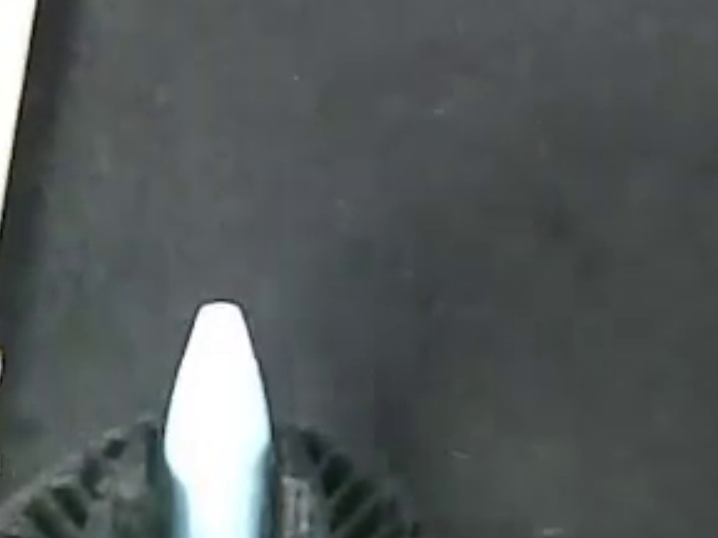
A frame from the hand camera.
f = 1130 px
Q1. Next, the distance between the pale blue pen at <215, 382> and the spot at <534, 529>. Use a full sentence.
A1. The vector from the pale blue pen at <215, 382> to the spot at <534, 529> has a length of 2.6 inches.

Q2. What depth would a depth sensor at the camera report for the pale blue pen at <215, 382>? Use a full sentence.
A2. The distance between the lens and the pale blue pen at <215, 382> is 4.7 inches.

Q3. Camera distance of the spot at <529, 230>? Use a full sentence.
A3. The spot at <529, 230> lies at roughly 6.0 inches from the camera.

Q4. Ranking the spot at <218, 150> and the spot at <208, 432> by distance from the camera, which comes out farther? Use a full sentence.
A4. For the spot at <218, 150> versus the spot at <208, 432>, the deeper object is the spot at <218, 150>.

Q5. Quick check: how far is the spot at <208, 432> from the spot at <572, 88>? Use a full sentence.
A5. distance from the spot at <208, 432> to the spot at <572, 88> is roughly 2.6 inches

